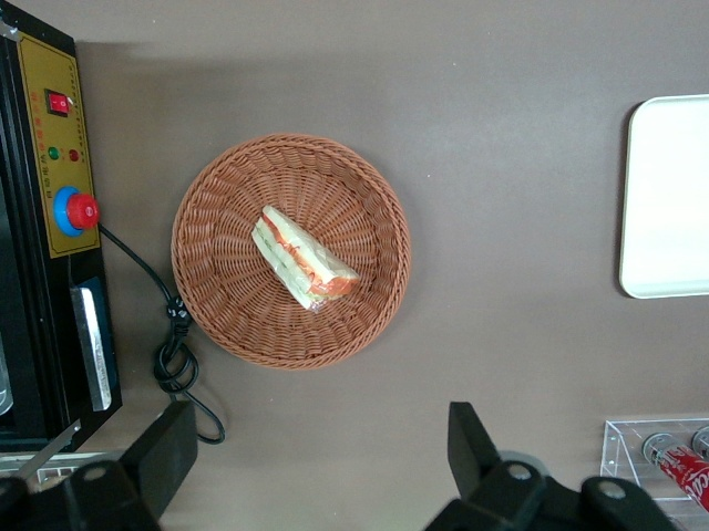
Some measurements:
Q: Can you tell how far the basket near (x=222, y=299) is from the camera? Report lengths in metres. Number only.
A: 0.57
Q: From the camera, how far is the spot at pixel (x=139, y=350)? Report lengths in metres. Number only.
A: 0.60
Q: For this photo, is the spot at pixel (x=22, y=201) or the spot at pixel (x=55, y=511) closer to the camera?
A: spot at pixel (x=55, y=511)
Q: Can you tell if the spot at pixel (x=482, y=37) is more than 0.23 metres away from the camera? (Y/N)
A: Y
